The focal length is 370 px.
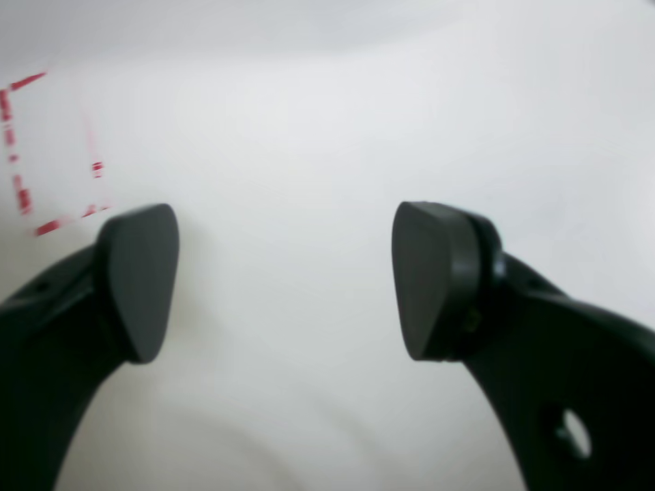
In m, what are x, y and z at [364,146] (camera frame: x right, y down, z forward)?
(0.027, -0.074, 0.283)

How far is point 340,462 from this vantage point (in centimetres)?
24.7

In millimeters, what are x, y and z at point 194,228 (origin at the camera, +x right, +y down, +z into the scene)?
(-107, -14, 291)

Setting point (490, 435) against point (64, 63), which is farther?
point (64, 63)

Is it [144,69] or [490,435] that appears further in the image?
[144,69]

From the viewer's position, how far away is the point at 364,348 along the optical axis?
10.14 inches

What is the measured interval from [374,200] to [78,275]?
0.730 ft

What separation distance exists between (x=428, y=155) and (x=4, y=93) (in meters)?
0.42

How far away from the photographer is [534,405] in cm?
7.2

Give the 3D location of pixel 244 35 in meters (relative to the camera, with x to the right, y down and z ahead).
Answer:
(-0.072, -0.182, 0.317)

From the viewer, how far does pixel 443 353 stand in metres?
0.09

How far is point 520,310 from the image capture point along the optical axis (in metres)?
0.07

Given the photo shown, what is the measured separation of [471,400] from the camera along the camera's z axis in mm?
242

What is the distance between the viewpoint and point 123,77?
0.33m

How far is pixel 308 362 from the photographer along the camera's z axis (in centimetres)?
26.2

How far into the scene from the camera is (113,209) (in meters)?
0.30

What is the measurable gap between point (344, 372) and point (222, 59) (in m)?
0.28

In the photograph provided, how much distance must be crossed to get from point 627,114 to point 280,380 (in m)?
0.29

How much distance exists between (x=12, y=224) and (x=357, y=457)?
0.36 meters

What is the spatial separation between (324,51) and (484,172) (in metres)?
0.16
